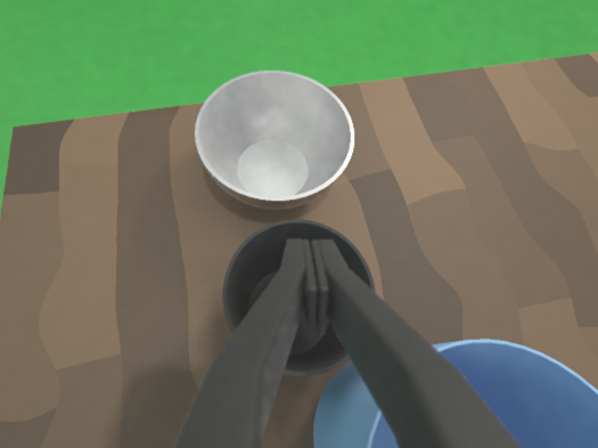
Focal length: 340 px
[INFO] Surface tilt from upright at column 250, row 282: 13°
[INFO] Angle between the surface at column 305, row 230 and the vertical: 1°
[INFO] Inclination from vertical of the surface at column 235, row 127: 30°
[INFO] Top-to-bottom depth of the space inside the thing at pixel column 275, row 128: 5.5 centimeters
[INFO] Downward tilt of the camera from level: 67°
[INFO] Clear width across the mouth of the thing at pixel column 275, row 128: 10.8 centimeters
